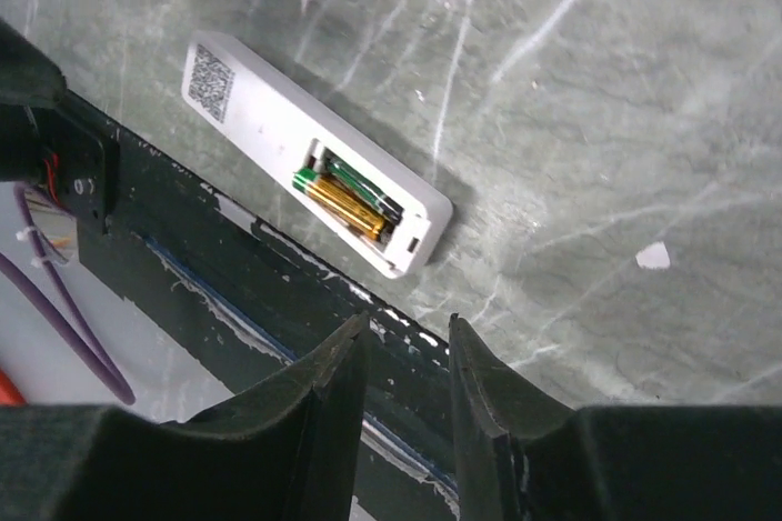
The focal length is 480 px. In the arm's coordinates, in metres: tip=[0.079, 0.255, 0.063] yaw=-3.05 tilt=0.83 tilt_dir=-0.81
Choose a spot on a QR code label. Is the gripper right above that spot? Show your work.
QR code label: at (212, 77)
Going straight down, the gripper lands at: (485, 285)
Offset right in the picture ≈ -0.127 m
Offset up in the picture ≈ 0.083 m
Picture right, in the arm's axes = (cos(yaw), sin(yaw)) = (cos(-3.05), sin(-3.05)) = (-0.996, -0.091)
Picture up, in the arm's axes = (-sin(yaw), cos(yaw)) = (0.091, -0.996)
Move = offset right * picture right + offset up * picture up = -0.127 * (-0.996, -0.091) + 0.083 * (0.091, -0.996) = (0.134, -0.071) m
New position = tip + move = (0.079, 0.255) + (0.134, -0.071) = (0.213, 0.184) m
Distance to move = sqrt(0.134^2 + (-0.071)^2) = 0.152 m
Lined up (within 0.02 m)? 0.152 >= 0.02, so no
